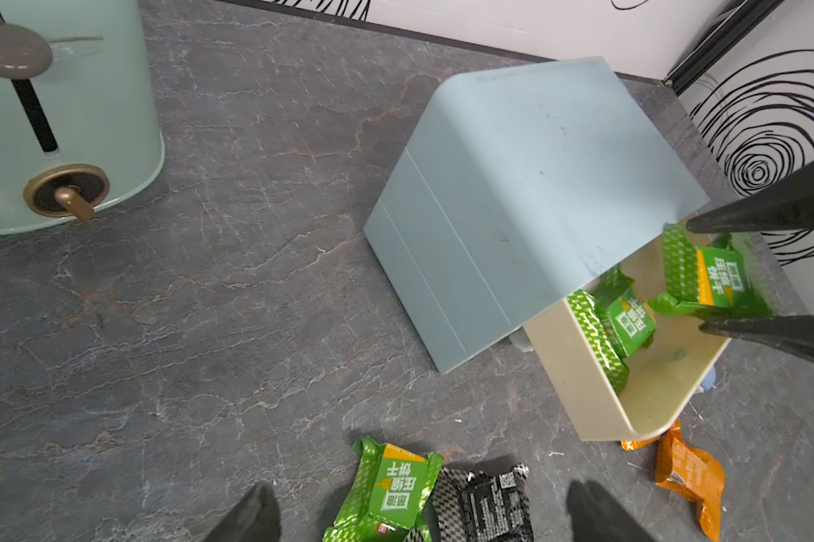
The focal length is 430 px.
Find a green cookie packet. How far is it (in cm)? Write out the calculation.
Pixel: (709, 288)
Endpoints: (708, 317), (723, 246)
Apparent size = √((723 − 708)² + (317 − 246)²) = 73 px
True size ≈ 4.2 cm
Distance from the camera = focal length × true size ÷ apparent size = 430 × 4.2 ÷ 73 = 24.7 cm
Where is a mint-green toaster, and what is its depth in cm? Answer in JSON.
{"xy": [18, 105], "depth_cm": 19.2}
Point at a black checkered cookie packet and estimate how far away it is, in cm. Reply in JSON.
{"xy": [480, 504], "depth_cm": 29.1}
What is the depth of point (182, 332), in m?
0.278
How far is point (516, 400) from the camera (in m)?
0.359
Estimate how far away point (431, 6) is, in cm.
55.1
